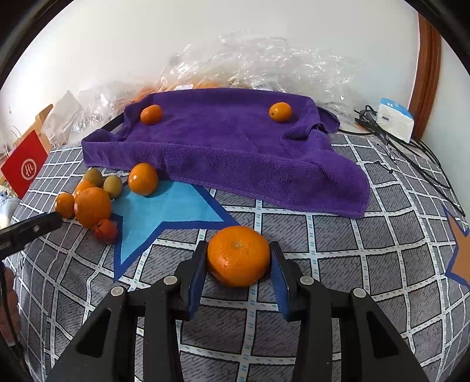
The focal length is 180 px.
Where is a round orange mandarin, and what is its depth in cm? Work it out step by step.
Location: (238, 255)
Opposite edges: (206, 256), (270, 256)
Apparent span = 270 - 206 = 64 px
Real span ≈ 3.7 cm
Distance from the camera = focal length × real span / apparent span = 180 × 3.7 / 64 = 10.4 cm
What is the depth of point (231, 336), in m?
0.085
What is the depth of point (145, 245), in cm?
12.9
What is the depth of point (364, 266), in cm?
10.6
